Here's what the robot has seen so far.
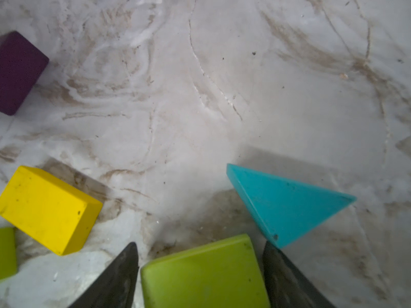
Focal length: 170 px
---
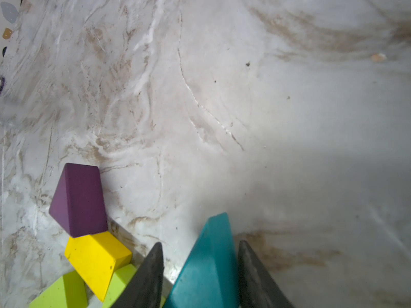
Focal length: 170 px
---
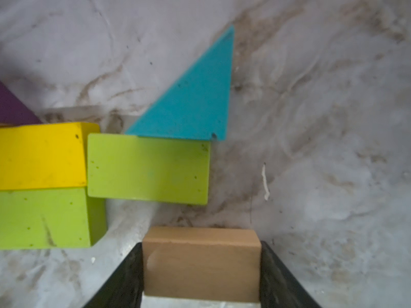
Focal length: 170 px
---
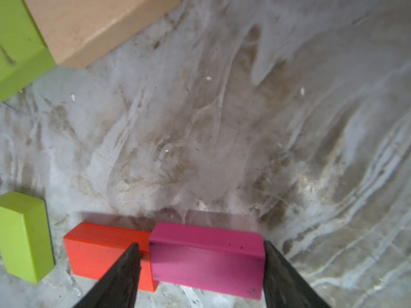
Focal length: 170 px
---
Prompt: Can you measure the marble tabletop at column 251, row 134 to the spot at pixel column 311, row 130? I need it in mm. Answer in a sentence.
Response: I'd say 25 mm.

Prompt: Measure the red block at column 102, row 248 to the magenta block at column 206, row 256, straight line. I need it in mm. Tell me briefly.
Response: Looks like 63 mm.

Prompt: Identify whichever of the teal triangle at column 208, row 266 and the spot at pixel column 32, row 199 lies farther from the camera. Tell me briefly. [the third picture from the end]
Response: the spot at pixel column 32, row 199

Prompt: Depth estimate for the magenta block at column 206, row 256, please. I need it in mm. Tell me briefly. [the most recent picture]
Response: Roughly 88 mm from the viewpoint.

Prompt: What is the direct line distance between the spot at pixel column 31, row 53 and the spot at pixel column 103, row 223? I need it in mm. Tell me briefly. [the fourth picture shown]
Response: approx 96 mm

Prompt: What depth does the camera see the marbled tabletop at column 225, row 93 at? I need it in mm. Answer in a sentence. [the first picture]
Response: The camera is 128 mm from the marbled tabletop at column 225, row 93.

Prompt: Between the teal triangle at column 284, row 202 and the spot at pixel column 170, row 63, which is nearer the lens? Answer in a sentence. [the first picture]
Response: The teal triangle at column 284, row 202 is in front.

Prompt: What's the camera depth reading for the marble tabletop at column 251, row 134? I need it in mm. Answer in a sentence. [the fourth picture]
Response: I'd estimate 82 mm.

